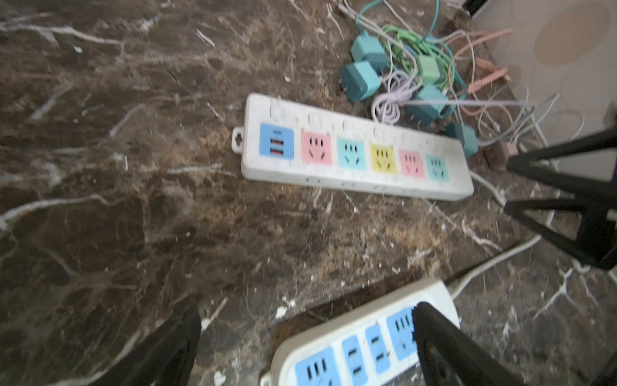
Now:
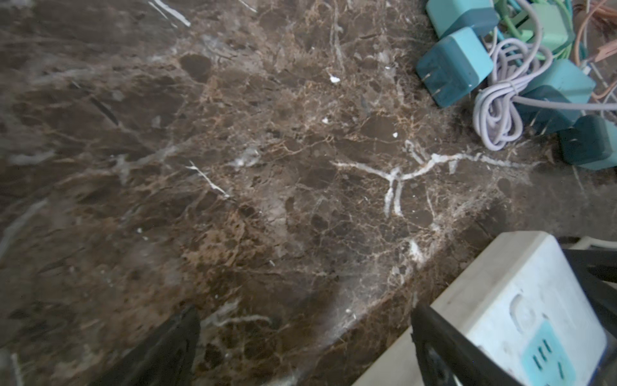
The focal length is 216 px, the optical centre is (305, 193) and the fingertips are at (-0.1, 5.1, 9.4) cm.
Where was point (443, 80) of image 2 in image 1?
[350, 86]
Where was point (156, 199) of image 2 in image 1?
[189, 114]
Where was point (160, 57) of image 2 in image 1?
[199, 57]
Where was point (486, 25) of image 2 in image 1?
[380, 62]
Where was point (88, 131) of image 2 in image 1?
[164, 81]
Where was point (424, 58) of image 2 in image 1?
[340, 75]
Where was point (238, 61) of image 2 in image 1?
[236, 64]
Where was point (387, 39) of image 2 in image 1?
[322, 64]
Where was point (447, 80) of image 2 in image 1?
[351, 86]
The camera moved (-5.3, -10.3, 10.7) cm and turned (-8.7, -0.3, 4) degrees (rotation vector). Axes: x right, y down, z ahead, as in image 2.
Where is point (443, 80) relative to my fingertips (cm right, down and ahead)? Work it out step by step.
Same point in image 1: (350, 86)
Lens distortion: small
With the camera's turn undone = (350, 86) rotated by (8.7, 0.3, -4) degrees = (346, 38)
Parallax in x = 346 - 443 = -97 px
Pixels from centre = 346 - 305 = 41 px
Depth = (focal length * move right - pixels from centre * move ahead) / parallax = (216 * (-5.3) - 41 * 10.7) / (-97) = (-1144.8 - 438.7) / (-97) = -1583.5 / (-97) = 16.3 cm
Right of the camera: about 10.4 cm
Down from the camera: about -8.0 cm
Offset = (right, down, depth) - fingertips = (10.4, -8.0, 16.3) - (-0.1, 5.1, 9.4) = (10.5, -13.1, 6.9) cm
Between the fingers? no
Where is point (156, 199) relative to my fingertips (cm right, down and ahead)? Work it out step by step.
Same point in image 1: (189, 114)
Lens distortion: small, but non-square pixels can throw off triangulation
Estimated depth: about 10.3 cm
Right of the camera = (x - centre x) * depth / focal length = (156 - 305) * 10.3 / 216 = -7.1 cm
Down from the camera = (y - centre y) * depth / focal length = (199 - 193) * 10.3 / 216 = 0.3 cm
Offset = (right, down, depth) - fingertips = (-7.1, 0.3, 10.3) - (-0.1, 5.1, 9.4) = (-7.0, -4.8, 0.9) cm
Between the fingers? no
